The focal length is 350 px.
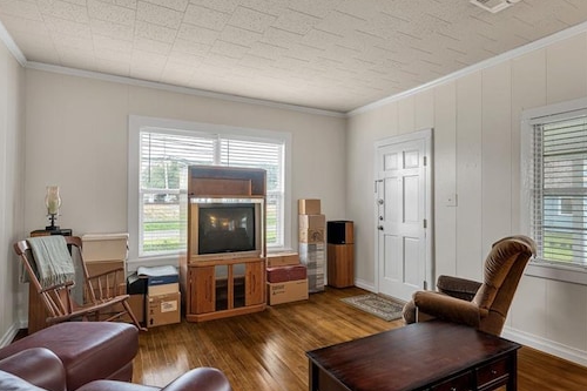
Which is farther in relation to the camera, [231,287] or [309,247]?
[309,247]

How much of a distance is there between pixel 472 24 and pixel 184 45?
243 cm

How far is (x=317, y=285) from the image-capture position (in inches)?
194

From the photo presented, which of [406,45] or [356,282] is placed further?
[356,282]

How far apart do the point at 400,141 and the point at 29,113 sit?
13.4ft

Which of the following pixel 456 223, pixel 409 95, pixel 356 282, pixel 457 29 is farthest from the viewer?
pixel 356 282

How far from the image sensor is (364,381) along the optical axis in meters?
1.57

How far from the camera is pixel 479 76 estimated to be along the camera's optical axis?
3.39m

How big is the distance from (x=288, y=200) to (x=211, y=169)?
1255 millimetres

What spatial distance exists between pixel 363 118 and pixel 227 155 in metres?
2.08

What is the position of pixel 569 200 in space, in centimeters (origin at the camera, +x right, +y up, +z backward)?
(229, -4, -268)

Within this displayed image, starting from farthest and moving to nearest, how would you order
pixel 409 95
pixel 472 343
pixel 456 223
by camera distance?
pixel 409 95 → pixel 456 223 → pixel 472 343

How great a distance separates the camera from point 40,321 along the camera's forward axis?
343 cm

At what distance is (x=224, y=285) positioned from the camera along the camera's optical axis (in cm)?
406

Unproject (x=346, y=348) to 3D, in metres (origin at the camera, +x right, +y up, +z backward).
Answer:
(0.31, -0.87, -1.93)

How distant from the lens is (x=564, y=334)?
8.66 ft

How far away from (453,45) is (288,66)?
1.60 m

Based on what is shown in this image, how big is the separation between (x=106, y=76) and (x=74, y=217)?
5.19 ft

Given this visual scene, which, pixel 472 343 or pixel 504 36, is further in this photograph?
pixel 504 36

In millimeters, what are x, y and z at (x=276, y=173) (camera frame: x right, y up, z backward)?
(-228, 318, -5089)

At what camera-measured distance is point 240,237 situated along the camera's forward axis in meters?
4.28

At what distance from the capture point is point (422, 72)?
12.0 feet

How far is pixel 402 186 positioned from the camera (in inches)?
174
